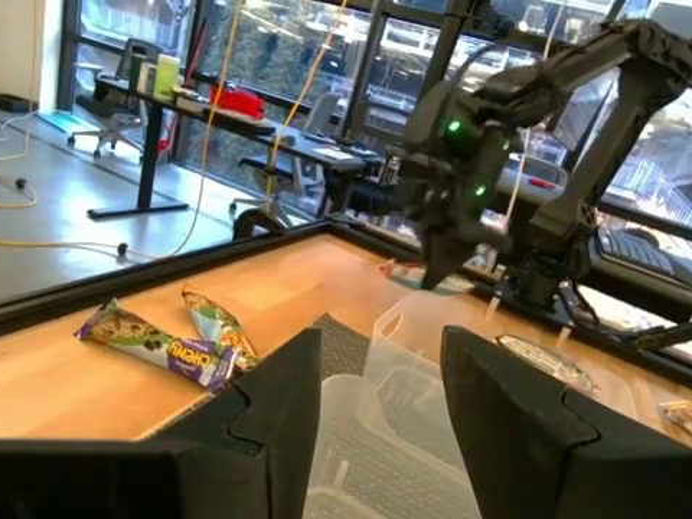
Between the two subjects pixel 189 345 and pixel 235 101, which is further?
pixel 235 101

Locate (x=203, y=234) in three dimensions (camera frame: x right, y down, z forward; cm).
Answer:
(-96.3, -17.0, 312.9)

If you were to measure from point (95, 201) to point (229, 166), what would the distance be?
114.1 centimetres

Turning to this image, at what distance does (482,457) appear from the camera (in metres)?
0.08

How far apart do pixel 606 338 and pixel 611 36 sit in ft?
1.34

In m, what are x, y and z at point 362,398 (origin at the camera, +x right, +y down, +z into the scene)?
(0.010, 0.086, 0.289)

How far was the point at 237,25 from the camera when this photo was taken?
3.56 m

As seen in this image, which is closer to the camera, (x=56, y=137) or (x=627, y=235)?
(x=627, y=235)

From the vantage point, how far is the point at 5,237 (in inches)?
89.66

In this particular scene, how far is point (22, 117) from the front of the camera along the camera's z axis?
438.6 cm

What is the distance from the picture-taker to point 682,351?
71.5 cm

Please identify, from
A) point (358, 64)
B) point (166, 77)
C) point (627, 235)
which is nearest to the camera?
point (627, 235)

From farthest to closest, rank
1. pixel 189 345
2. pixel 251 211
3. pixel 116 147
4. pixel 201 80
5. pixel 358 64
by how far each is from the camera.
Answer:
1. pixel 116 147
2. pixel 201 80
3. pixel 358 64
4. pixel 251 211
5. pixel 189 345

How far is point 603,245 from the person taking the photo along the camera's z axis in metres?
1.04

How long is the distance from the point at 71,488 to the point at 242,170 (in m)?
3.97

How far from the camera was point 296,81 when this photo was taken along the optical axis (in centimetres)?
362.5

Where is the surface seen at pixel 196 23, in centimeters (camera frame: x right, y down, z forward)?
(-123.0, -193.9, 379.4)

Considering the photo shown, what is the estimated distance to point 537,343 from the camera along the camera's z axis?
25.30 inches

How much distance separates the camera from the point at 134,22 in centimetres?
408.4

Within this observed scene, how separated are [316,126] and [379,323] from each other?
9.491 ft

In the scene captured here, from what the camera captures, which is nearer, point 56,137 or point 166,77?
point 166,77

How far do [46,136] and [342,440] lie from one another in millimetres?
4868

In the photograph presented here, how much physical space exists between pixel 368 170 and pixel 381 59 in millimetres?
1297
